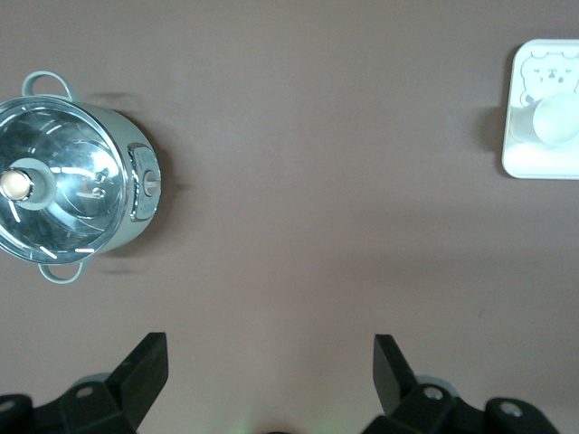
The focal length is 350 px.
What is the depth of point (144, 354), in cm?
13.1
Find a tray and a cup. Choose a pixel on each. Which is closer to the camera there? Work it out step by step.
Tray: pixel (525, 163), depth ~ 58.9 cm
Cup: pixel (555, 119), depth ~ 51.1 cm
Compare the depths: 51.1 < 58.9
Closer to the camera: cup
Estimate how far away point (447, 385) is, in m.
0.67
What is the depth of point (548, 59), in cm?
56.8
